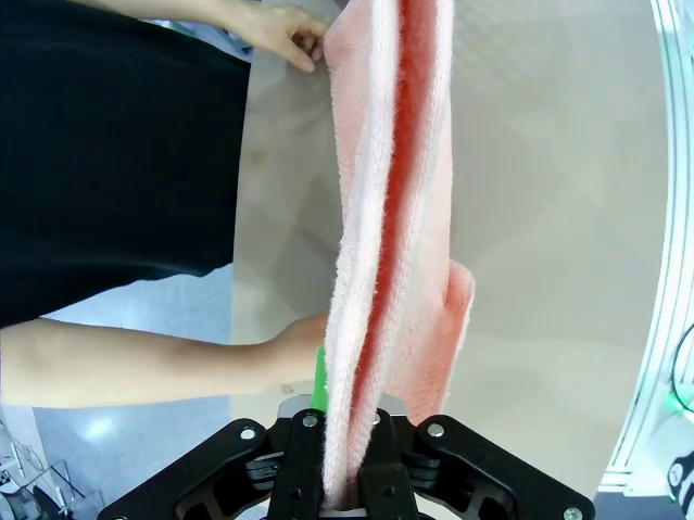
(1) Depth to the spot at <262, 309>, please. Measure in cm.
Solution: 56.6 cm
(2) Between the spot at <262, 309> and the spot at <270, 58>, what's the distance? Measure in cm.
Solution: 37.9 cm
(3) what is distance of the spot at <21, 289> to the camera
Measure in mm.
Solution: 316 mm
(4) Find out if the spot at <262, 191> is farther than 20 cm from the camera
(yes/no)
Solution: yes
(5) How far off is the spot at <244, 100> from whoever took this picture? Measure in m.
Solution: 0.565 m
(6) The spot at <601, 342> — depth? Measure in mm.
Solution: 423 mm
